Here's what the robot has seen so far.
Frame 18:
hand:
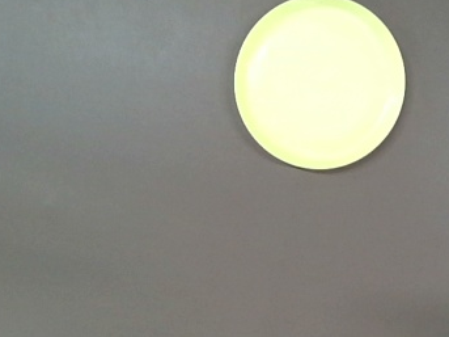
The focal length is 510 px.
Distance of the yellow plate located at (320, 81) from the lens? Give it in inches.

22.0 inches.

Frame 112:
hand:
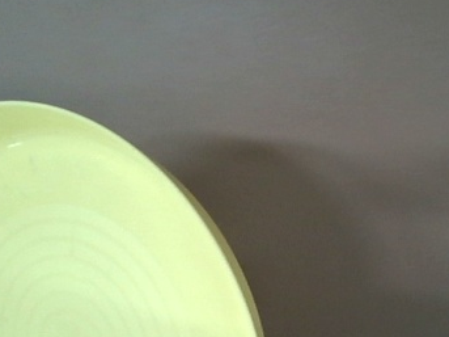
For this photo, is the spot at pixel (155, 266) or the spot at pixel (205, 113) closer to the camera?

The spot at pixel (155, 266).

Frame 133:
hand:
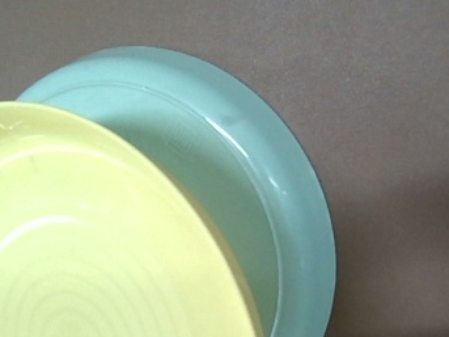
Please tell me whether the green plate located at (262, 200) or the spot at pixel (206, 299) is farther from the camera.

The green plate located at (262, 200).

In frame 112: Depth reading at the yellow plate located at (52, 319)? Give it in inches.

8.2 inches.

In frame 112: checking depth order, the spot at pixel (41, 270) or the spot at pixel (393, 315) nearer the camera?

The spot at pixel (41, 270).

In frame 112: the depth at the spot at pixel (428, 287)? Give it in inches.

9.8 inches.

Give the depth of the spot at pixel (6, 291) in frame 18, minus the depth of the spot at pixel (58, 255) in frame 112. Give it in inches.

17.1 inches.

